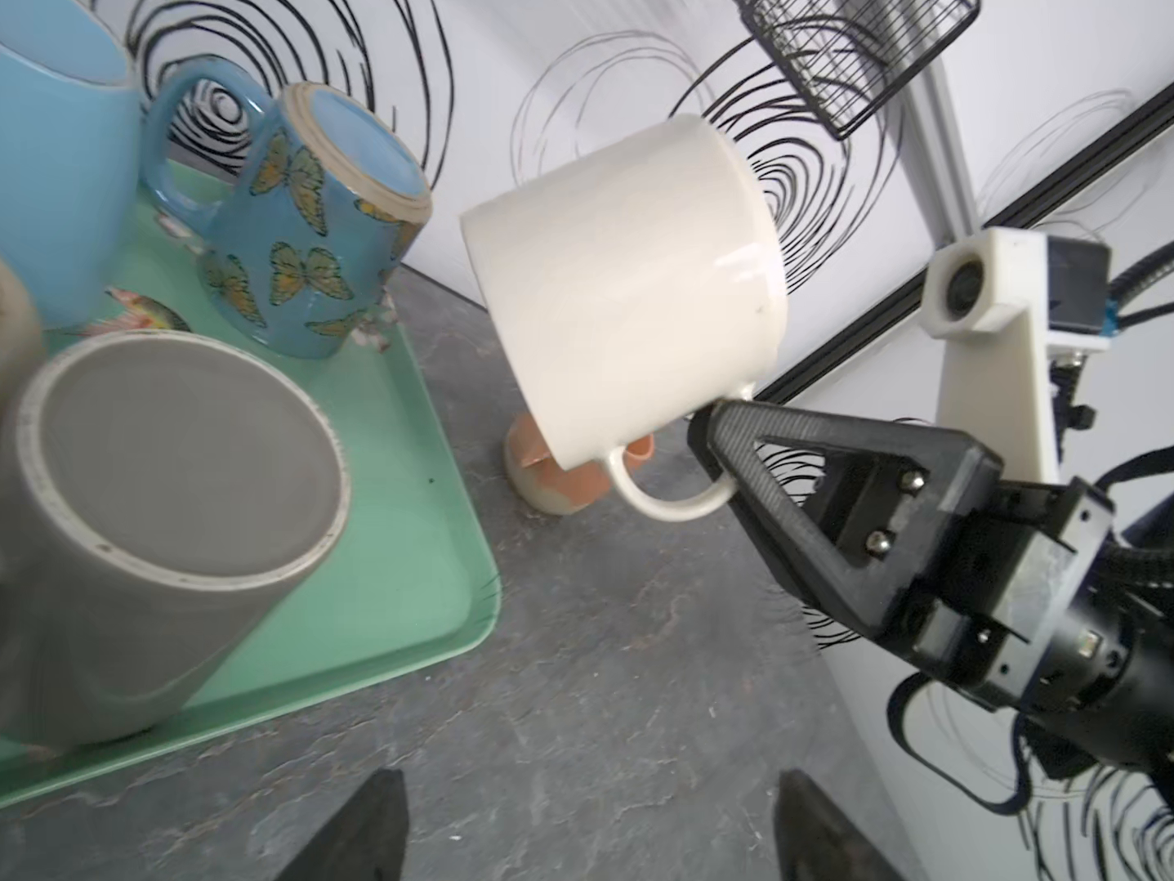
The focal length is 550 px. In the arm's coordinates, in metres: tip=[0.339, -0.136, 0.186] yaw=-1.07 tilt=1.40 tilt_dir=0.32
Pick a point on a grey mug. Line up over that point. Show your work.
Grey mug: at (185, 491)
Spot straight below the gripper: below the image
Gap right in the image: about -0.075 m
Gap up in the image: about 0.064 m
Image right, in the arm's axes = (cos(yaw), sin(yaw)) = (cos(-1.07), sin(-1.07)) = (0.480, -0.877)
Image up, in the arm's axes = (-sin(yaw), cos(yaw)) = (0.877, 0.480)
Move = gap right * image right + gap up * image up = -0.075 * (0.480, -0.877) + 0.064 * (0.877, 0.480) = (0.020, 0.096) m
Target = tip + move = (0.339, -0.136) + (0.020, 0.096) = (0.359, -0.040) m
Length of the move = sqrt(0.020^2 + 0.096^2) = 0.098 m
Already lined up (within 0.02 m)? 0.098 >= 0.02, so no
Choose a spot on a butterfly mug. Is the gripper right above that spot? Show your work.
Butterfly mug: at (313, 270)
Spot straight below the gripper: below the image
Gap right in the image: about -0.091 m
Gap up in the image: about 0.252 m
Image right, in the arm's axes = (cos(yaw), sin(yaw)) = (cos(-1.07), sin(-1.07)) = (0.480, -0.877)
Image up, in the arm's axes = (-sin(yaw), cos(yaw)) = (0.877, 0.480)
Move = gap right * image right + gap up * image up = -0.091 * (0.480, -0.877) + 0.252 * (0.877, 0.480) = (0.177, 0.201) m
Target = tip + move = (0.339, -0.136) + (0.177, 0.201) = (0.516, 0.065) m
Length of the move = sqrt(0.177^2 + 0.201^2) = 0.268 m
Lined up (within 0.02 m)? 0.268 >= 0.02, so no
